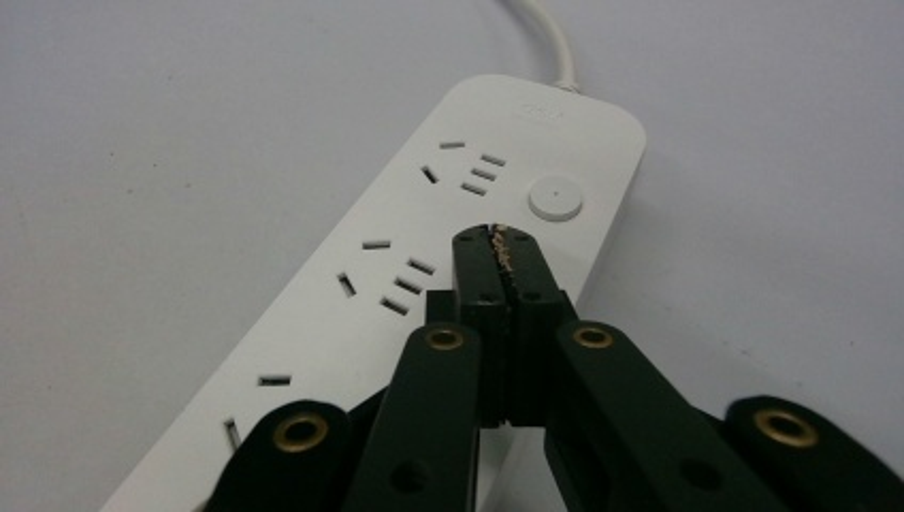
Prompt: Grasp planning: width of the round button at (x=557, y=199), in centimeters?
Response: about 1.4 centimeters

